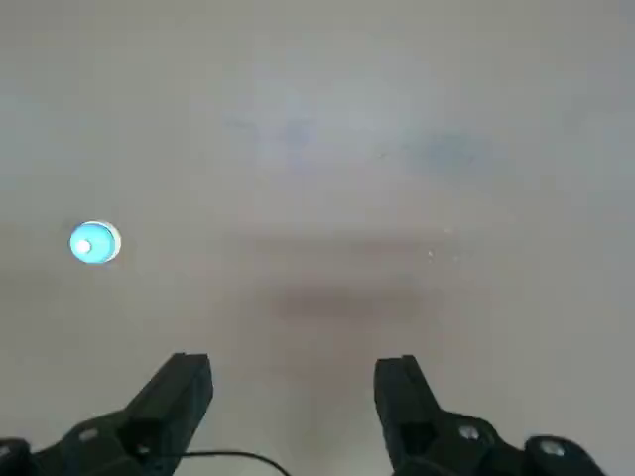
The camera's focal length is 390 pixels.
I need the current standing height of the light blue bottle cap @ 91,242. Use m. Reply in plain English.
I'd say 0.037 m.
